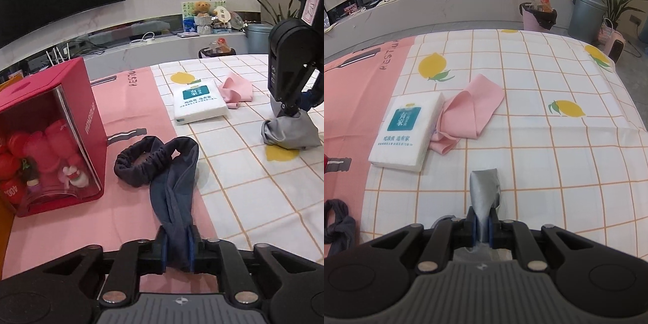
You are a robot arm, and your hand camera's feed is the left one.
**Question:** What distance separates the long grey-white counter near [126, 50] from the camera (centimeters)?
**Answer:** ~147.2 centimeters

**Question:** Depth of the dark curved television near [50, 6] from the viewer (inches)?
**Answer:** ~49.5 inches

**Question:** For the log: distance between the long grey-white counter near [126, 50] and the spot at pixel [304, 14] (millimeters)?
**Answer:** ~1563 millimeters

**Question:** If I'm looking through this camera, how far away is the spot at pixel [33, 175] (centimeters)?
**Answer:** ~18.7 centimeters

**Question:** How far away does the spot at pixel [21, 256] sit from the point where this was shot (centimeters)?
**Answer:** ~17.2 centimeters

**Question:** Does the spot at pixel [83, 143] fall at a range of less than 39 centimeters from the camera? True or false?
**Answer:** True

